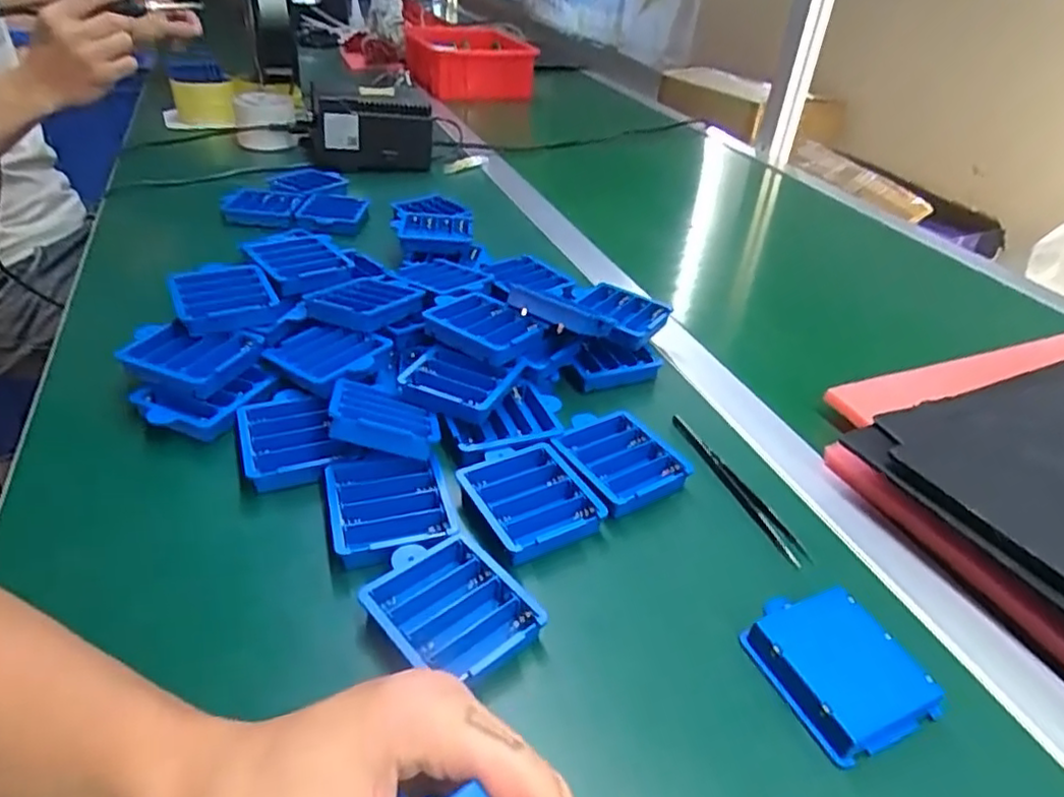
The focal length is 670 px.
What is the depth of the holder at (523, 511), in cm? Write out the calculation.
Endpoints: (456, 472), (608, 514)
Real span ≈ 9.1 cm
Span in the image = sqrt((608 - 456)^2 + (514 - 472)^2) = 158 px
Distance from the camera = focal length * real span / span in the image = 670 * 9.1 / 158 = 38.6 cm
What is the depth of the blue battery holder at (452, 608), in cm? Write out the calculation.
Endpoints: (410, 562), (497, 666)
Real span ≈ 6.5 cm
Span in the image = sqrt((497 - 410)^2 + (666 - 562)^2) = 136 px
Distance from the camera = focal length * real span / span in the image = 670 * 6.5 / 136 = 32.0 cm
